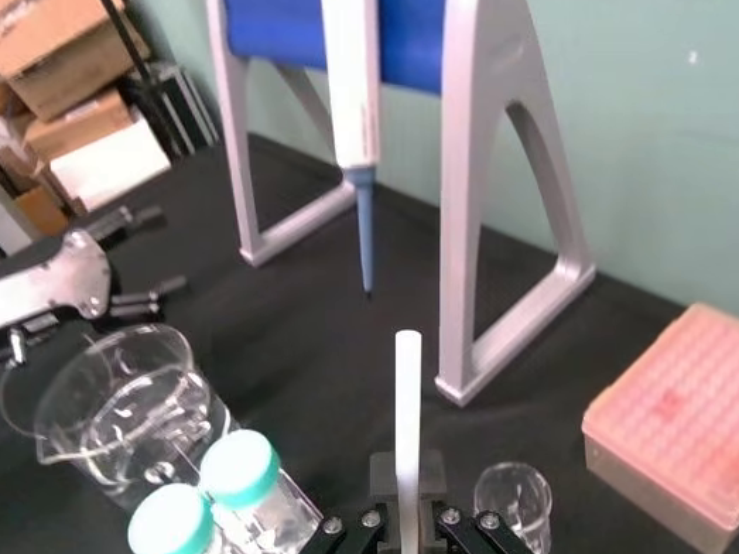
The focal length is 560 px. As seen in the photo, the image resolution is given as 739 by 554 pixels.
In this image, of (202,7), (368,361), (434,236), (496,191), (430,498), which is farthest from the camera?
(202,7)

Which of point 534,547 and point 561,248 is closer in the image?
point 534,547

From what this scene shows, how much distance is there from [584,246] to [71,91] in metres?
1.68

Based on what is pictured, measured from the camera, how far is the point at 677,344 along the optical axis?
32.7 centimetres

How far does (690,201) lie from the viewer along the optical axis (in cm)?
66.2

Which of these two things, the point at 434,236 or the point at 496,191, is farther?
the point at 496,191

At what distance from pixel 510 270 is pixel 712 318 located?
179 millimetres

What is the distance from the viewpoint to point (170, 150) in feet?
5.76

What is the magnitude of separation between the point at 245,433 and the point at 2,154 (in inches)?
95.94

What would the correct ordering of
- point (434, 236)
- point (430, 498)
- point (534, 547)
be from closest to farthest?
1. point (430, 498)
2. point (534, 547)
3. point (434, 236)

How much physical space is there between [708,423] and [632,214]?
510mm

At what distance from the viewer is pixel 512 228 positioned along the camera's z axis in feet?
3.01

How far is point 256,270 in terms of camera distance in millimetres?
576

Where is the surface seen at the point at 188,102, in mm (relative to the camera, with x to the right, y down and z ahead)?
(-522, -504, 1595)

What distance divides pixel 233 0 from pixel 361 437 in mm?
351

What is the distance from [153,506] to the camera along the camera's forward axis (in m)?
0.25

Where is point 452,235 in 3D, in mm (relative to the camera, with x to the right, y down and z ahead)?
(49, -25, 328)

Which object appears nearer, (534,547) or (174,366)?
(534,547)

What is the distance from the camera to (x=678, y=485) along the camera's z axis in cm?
27.1

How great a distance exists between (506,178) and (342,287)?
17.52 inches

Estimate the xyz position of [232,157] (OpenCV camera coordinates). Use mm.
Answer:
(-129, -113, 524)

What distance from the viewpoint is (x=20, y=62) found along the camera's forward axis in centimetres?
149.5

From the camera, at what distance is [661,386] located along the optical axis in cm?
30.9
